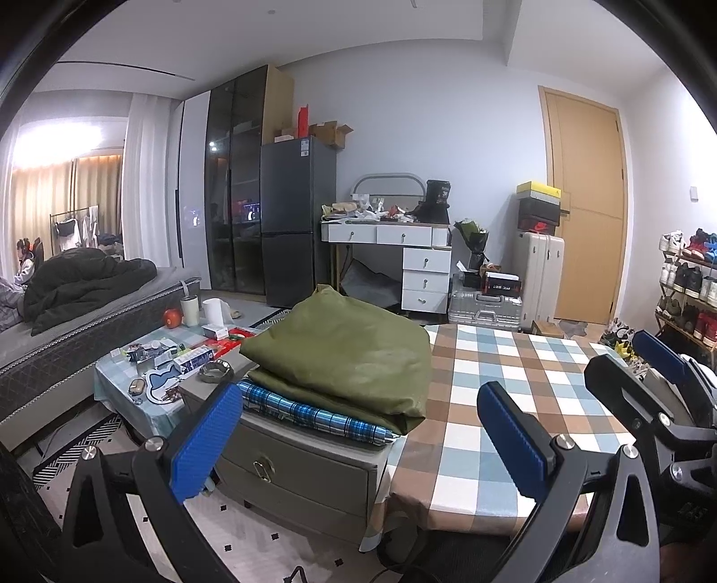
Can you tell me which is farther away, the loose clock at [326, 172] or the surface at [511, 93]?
I'd need a view that shows the loose clock, and this one doesn't.
At what distance from the camera does the table at [532, 387] appear?
Close to 0.44 meters.
